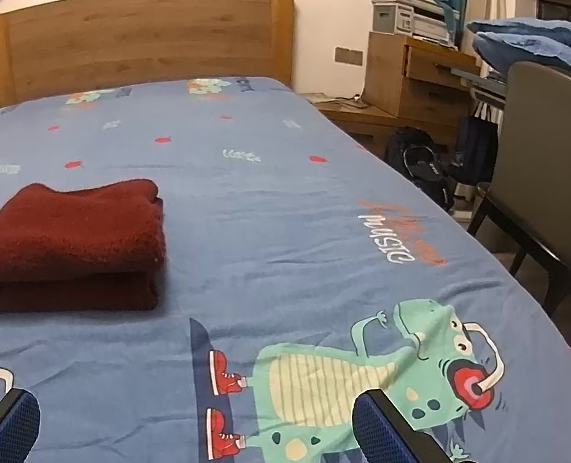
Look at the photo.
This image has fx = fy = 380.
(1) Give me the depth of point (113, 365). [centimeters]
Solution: 32 cm
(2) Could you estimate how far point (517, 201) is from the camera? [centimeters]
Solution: 92 cm
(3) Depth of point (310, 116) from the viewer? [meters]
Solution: 1.29 m
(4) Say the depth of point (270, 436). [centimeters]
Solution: 29 cm
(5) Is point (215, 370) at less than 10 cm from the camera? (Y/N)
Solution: N
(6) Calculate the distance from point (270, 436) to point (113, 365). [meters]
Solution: 0.16 m
